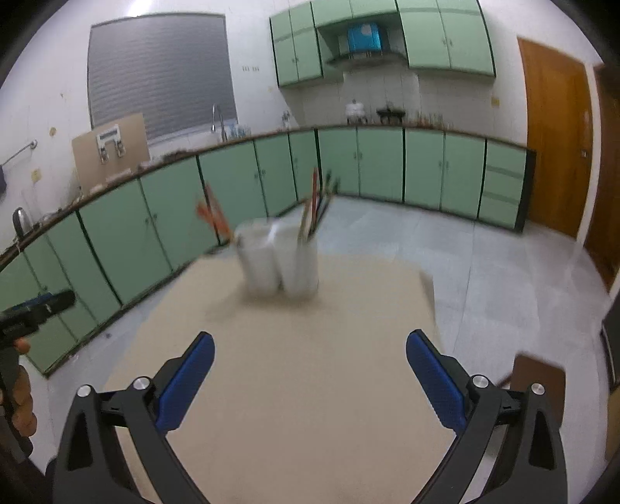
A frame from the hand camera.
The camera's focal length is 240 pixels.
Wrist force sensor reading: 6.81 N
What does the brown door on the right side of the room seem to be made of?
Wood
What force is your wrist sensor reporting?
My wrist sensor is reporting 6.81 N.
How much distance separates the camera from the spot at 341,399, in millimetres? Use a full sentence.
The spot at 341,399 sits 270 mm from the camera.
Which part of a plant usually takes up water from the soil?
The roots
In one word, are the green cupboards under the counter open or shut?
Shut
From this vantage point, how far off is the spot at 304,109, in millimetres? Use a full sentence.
The depth of the spot at 304,109 is 2643 mm.
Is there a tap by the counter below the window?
Yes, there is a tall tap on the counter below the window.
